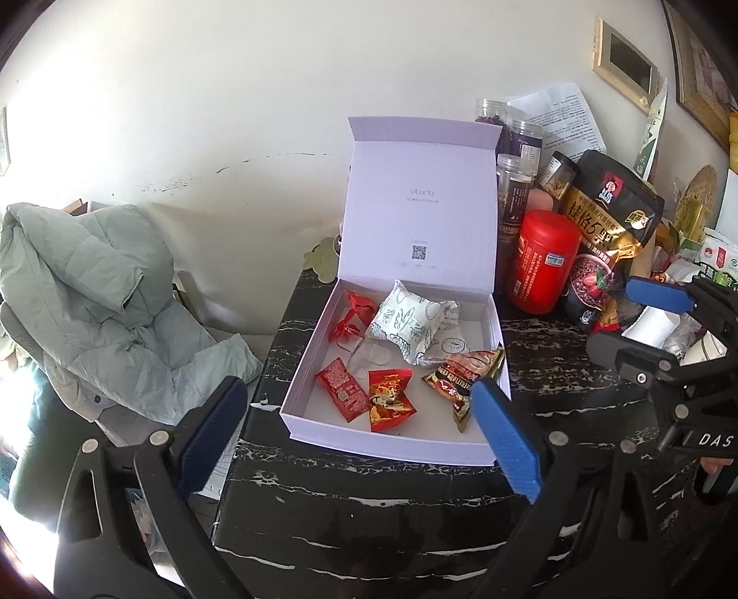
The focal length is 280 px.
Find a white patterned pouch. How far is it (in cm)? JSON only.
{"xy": [408, 323], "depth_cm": 31.0}
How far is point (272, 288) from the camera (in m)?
0.740
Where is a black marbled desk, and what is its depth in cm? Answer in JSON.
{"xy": [369, 530], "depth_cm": 20.0}
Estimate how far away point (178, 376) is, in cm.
59.6
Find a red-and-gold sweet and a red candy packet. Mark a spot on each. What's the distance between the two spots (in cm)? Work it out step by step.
Red-and-gold sweet: at (390, 401), depth ≈ 28.7 cm
Red candy packet: at (342, 390), depth ≈ 31.3 cm
Gap in the image plane ≈ 5.2 cm
Depth gap = 31.3 − 28.7 = 2.6 cm
Distance = √(gap in the image plane² + depth gap²) = √(5.2² + 2.6²) = 5.8 cm
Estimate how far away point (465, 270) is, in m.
0.377
